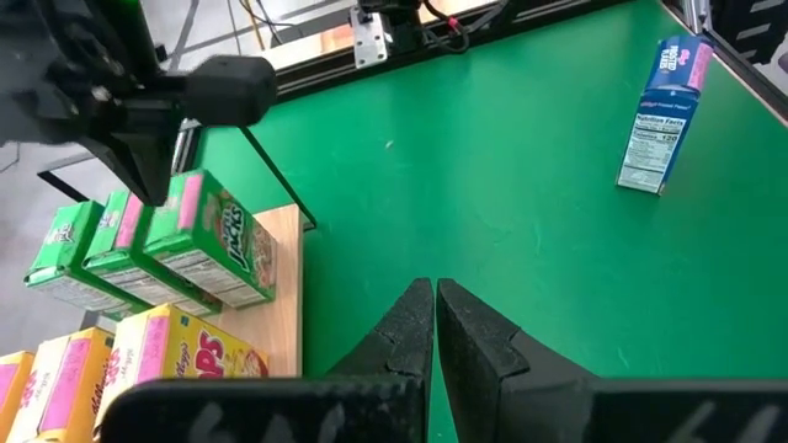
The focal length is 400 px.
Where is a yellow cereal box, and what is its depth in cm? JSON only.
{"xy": [62, 398], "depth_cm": 23.7}
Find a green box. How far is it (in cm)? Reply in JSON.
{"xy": [118, 262], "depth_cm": 30.2}
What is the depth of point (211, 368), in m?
0.276
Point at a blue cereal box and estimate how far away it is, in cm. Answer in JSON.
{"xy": [671, 94], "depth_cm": 31.1}
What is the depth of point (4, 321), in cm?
171.5
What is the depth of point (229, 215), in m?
0.346
